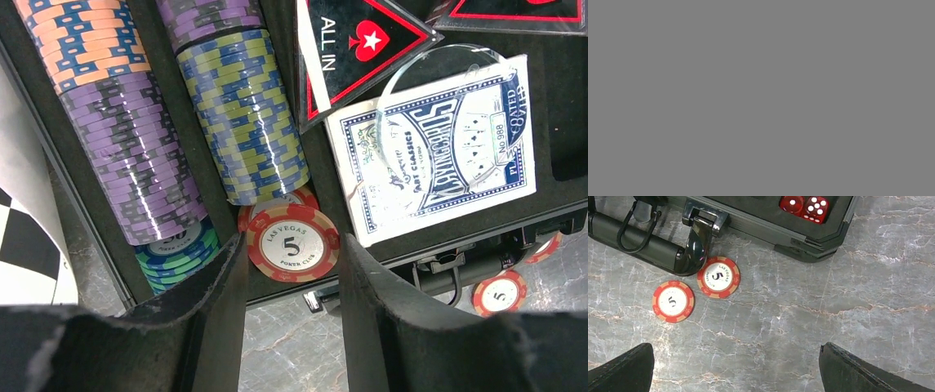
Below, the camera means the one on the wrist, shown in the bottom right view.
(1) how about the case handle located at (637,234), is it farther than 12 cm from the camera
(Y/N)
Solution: Y
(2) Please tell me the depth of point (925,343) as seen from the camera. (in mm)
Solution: 263 mm
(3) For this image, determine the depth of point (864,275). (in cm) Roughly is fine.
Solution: 27 cm
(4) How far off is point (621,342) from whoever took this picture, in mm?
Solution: 260 mm
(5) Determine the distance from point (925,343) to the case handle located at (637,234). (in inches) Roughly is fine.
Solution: 11 in
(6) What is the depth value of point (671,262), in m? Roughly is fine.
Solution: 0.25 m
